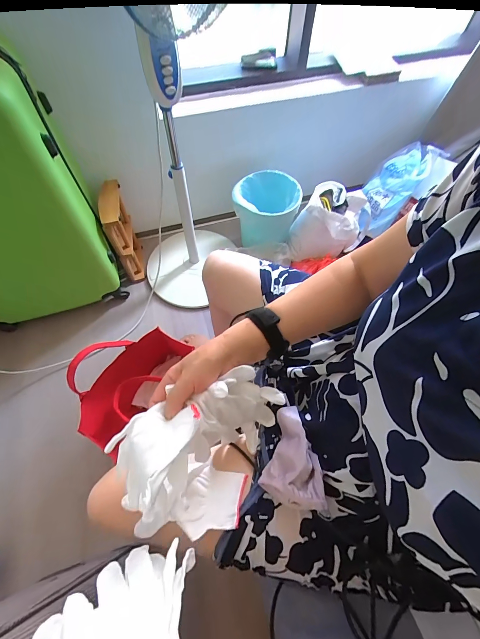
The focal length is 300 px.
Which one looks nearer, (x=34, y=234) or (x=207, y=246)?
(x=34, y=234)

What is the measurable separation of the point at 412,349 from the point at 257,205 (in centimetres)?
93.6

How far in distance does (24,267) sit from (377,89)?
1.31m

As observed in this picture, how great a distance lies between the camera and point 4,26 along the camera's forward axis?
0.49 metres

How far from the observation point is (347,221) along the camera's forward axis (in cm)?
104.0

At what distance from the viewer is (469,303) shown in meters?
0.20

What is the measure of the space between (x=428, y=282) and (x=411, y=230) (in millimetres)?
85

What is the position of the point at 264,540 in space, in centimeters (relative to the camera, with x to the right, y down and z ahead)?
(3.0, 27.5, 37.3)

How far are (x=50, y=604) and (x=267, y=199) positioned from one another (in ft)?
3.68

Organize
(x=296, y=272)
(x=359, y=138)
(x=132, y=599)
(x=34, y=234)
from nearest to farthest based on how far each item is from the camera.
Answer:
1. (x=132, y=599)
2. (x=296, y=272)
3. (x=34, y=234)
4. (x=359, y=138)

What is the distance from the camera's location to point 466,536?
0.18 meters

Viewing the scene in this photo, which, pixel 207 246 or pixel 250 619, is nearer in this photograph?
pixel 250 619

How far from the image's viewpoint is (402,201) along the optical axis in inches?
42.45

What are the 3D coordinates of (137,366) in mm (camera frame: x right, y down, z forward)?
(-284, 131, 837)

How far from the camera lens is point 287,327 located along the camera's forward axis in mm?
388

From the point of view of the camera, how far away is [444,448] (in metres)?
0.19

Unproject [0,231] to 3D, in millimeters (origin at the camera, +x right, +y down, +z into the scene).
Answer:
(-593, -219, 746)

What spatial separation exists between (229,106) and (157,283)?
651 millimetres

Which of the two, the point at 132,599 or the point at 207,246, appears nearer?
the point at 132,599

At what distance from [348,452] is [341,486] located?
40 mm

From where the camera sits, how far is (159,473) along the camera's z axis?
1.030 ft

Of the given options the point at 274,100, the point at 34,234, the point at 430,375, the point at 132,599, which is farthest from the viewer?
the point at 274,100

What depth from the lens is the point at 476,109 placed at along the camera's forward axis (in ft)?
4.06
